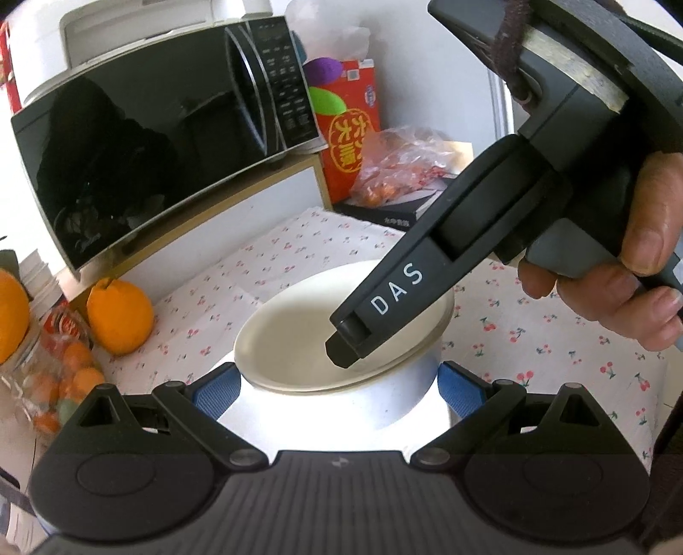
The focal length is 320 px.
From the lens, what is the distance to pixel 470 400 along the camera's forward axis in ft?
0.350

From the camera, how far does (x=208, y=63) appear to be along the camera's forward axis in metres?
0.348

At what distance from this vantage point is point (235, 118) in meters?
0.413

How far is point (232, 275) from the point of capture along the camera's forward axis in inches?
17.49

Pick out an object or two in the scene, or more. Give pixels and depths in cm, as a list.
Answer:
- black microwave [161, 140]: 35.1 cm

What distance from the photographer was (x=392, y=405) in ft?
0.388

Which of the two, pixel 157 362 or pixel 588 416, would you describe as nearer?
pixel 588 416

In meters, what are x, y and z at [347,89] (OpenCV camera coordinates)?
(0.023, -0.486, 0.658)

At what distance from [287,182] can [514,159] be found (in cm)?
53.7

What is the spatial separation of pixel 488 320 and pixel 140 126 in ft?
1.555

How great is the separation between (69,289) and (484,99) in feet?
3.056

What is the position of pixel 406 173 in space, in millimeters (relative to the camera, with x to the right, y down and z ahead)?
(154, -265, 672)

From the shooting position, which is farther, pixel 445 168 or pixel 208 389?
pixel 445 168

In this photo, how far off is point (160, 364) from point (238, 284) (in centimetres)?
15.4

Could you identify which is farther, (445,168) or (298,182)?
(445,168)

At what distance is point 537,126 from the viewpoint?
2.44 inches

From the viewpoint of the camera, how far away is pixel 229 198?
0.490 m

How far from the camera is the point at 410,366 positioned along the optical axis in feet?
0.377
